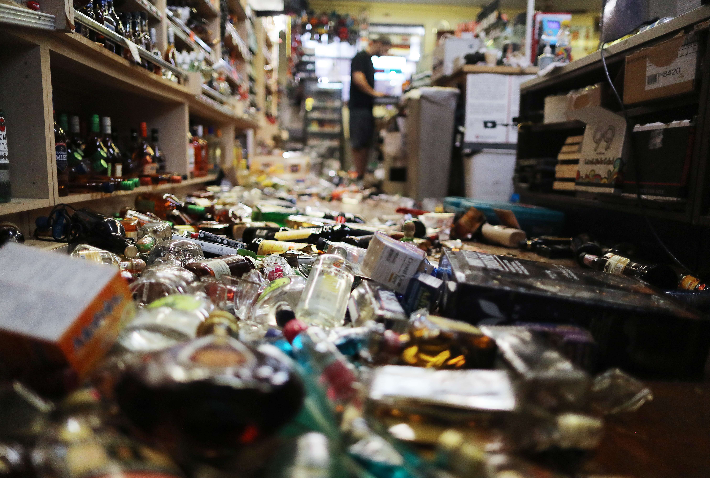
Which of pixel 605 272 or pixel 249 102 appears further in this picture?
pixel 249 102

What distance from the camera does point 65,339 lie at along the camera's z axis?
2.00 ft

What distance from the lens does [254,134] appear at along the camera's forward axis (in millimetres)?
7777

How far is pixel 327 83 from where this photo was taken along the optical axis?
1159 cm

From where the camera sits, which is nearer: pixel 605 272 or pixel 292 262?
pixel 605 272

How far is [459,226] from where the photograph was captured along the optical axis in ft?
8.87

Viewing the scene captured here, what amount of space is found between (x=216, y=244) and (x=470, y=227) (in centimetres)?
159

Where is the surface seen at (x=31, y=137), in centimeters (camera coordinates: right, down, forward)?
(-116, -37, 160)

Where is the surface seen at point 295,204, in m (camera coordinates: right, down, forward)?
(-0.50, -0.29, 3.75)

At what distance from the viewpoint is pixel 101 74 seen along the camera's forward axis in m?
2.12

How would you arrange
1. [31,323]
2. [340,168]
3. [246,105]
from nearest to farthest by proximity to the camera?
[31,323] < [246,105] < [340,168]

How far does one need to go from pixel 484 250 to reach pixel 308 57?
1054 cm

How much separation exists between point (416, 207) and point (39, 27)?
3.32m

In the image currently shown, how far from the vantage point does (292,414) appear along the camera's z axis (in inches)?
21.7

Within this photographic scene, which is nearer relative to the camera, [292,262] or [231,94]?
[292,262]

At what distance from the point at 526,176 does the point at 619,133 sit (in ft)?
3.99

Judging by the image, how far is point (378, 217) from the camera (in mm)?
3127

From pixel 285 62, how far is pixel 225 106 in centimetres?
731

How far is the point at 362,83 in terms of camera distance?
630 centimetres

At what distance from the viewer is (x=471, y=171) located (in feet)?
14.8

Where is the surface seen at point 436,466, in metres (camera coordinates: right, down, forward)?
(0.11, 0.30, 0.58)

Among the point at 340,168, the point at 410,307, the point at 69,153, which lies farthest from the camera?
the point at 340,168

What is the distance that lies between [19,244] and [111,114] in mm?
2561
